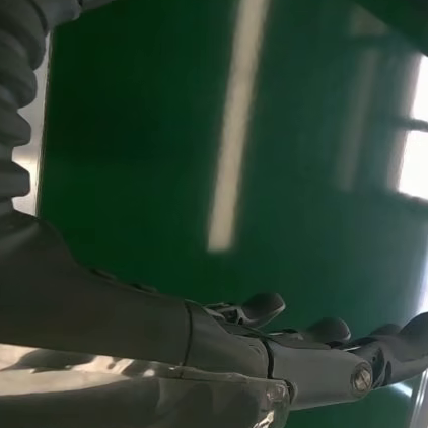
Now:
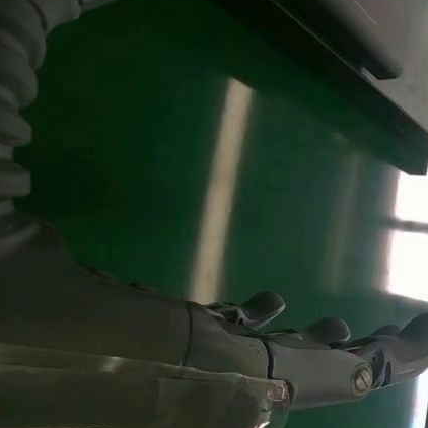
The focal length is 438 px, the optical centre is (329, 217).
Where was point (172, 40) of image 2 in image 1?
out of view
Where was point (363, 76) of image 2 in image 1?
out of view
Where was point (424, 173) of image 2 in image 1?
out of view
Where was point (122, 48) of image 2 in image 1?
out of view
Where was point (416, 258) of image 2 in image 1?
out of view
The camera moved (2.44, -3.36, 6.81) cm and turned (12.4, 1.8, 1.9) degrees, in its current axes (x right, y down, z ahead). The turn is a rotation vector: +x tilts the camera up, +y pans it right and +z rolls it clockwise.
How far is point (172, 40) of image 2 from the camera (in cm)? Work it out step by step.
In image 1: out of view, so can't triangulate
Depth: about 34.3 cm
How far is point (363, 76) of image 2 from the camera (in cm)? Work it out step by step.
In image 1: out of view, so can't triangulate
Depth: about 44.6 cm
